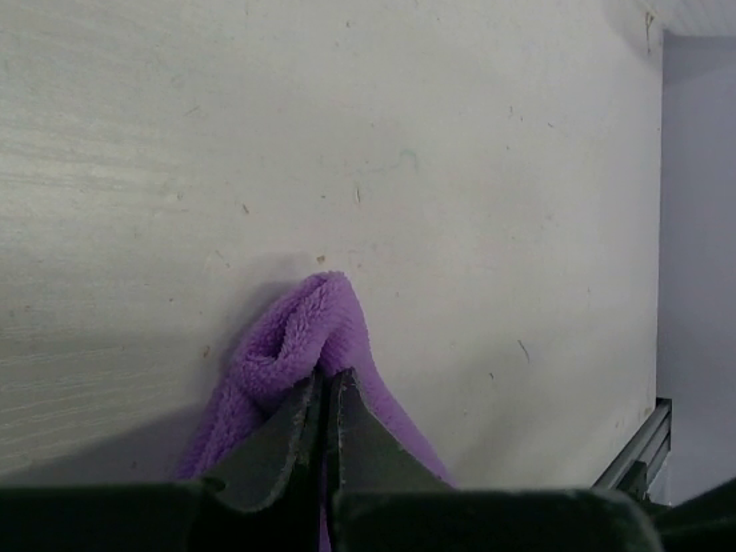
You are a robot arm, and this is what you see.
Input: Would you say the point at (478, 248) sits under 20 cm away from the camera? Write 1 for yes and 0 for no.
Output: 0
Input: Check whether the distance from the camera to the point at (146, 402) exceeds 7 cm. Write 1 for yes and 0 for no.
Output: 1
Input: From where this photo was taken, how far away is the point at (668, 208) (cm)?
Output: 68.3 cm or so.
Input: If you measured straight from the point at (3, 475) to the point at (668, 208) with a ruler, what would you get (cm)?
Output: About 75.8 cm apart.
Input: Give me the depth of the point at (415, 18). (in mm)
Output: Around 210 mm.
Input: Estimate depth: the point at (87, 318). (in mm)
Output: 110 mm from the camera.
